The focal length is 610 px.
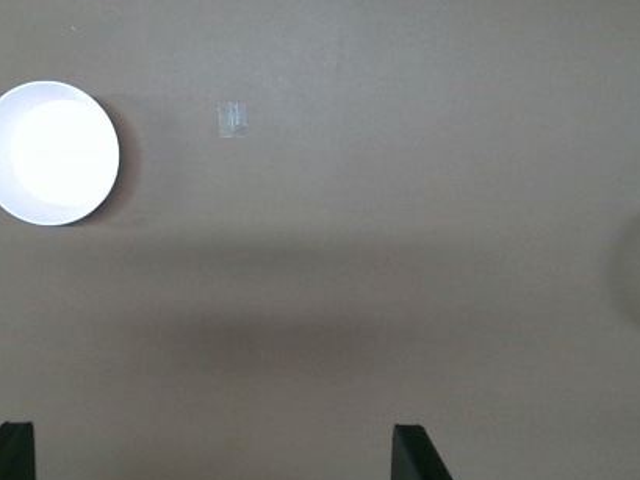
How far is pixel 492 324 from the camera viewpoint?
1.876 feet

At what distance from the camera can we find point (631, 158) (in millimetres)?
556

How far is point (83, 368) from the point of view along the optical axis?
550 millimetres

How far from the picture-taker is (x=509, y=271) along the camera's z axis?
1.853ft

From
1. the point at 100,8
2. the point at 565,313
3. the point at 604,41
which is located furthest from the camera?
the point at 565,313

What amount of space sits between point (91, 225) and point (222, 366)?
176mm

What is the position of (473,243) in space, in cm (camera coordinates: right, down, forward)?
(13.5, 0.2, 55.8)

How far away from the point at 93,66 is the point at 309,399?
1.180ft

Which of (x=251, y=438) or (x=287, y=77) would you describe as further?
(x=251, y=438)

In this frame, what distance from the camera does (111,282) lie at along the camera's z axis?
54.0 cm

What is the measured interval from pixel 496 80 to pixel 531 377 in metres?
0.27

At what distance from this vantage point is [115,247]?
21.08 inches

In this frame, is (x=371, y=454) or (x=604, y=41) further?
(x=371, y=454)

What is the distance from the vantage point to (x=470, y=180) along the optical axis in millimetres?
549

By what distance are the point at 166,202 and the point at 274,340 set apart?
159 millimetres

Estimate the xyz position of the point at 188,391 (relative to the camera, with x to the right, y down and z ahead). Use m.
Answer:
(-0.123, 0.141, 0.561)

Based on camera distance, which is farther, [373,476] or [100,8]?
[373,476]

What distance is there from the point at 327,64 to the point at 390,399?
1.012ft

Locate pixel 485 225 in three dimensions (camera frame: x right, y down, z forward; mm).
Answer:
(145, -13, 556)

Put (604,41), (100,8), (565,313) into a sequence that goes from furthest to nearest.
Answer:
(565,313) > (604,41) > (100,8)

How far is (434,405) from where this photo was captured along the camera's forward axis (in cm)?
58.0

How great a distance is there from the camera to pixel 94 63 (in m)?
0.51

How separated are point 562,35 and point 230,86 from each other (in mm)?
288
